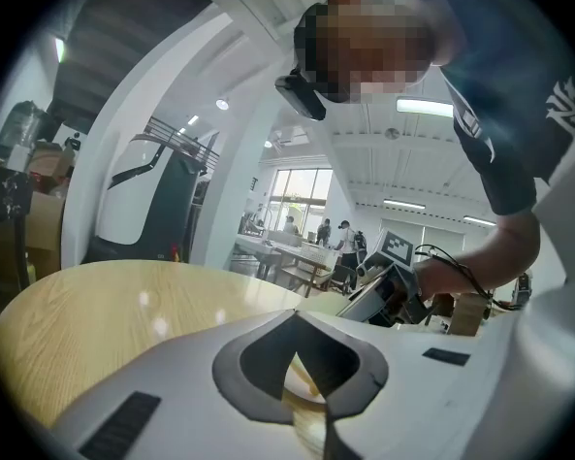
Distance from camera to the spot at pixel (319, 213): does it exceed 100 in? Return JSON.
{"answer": true}

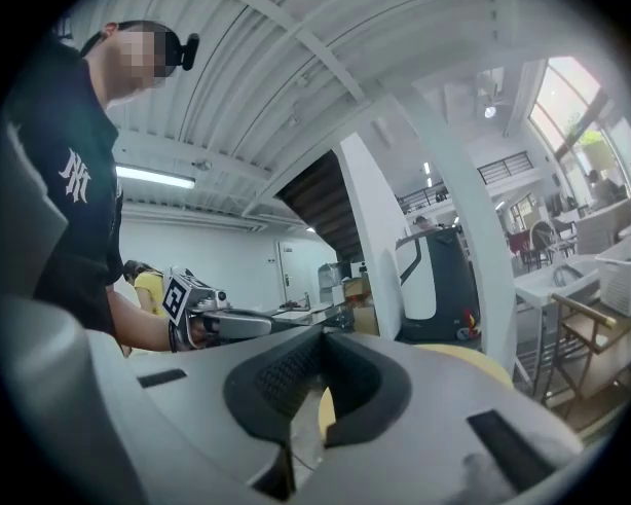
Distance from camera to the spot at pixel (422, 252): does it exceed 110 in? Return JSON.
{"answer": false}

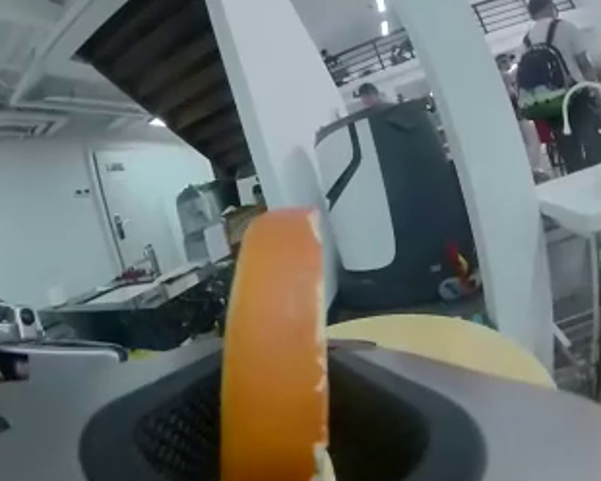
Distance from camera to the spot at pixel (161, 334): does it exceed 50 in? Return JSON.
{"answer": false}

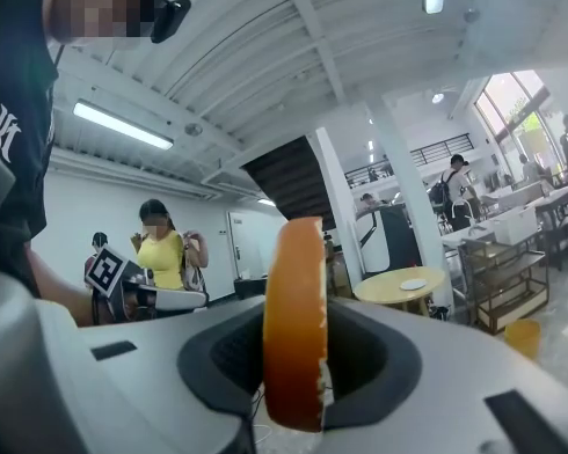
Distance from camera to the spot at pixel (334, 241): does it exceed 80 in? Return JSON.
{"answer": true}

